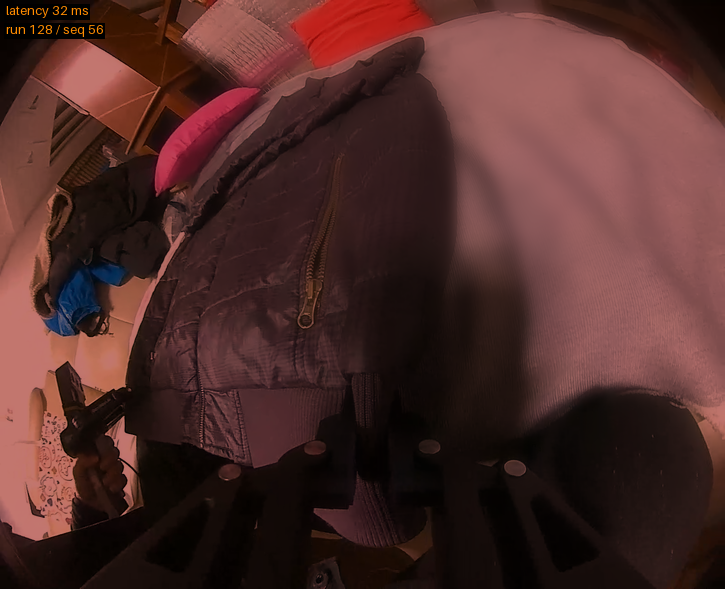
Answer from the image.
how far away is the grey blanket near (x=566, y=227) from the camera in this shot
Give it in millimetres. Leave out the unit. 103
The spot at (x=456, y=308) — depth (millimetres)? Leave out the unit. 127
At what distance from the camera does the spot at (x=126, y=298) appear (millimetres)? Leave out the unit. 635
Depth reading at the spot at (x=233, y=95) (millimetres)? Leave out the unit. 513
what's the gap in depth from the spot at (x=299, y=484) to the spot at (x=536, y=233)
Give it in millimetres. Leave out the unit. 51
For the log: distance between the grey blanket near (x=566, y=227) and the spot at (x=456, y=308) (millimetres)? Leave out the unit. 72
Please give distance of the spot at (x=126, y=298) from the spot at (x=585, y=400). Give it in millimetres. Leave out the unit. 1008
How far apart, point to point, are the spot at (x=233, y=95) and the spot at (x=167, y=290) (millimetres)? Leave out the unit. 581
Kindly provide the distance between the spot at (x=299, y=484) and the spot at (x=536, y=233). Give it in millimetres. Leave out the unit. 143
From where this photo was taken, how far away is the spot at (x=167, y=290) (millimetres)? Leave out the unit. 374
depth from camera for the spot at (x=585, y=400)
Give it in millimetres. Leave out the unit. 87
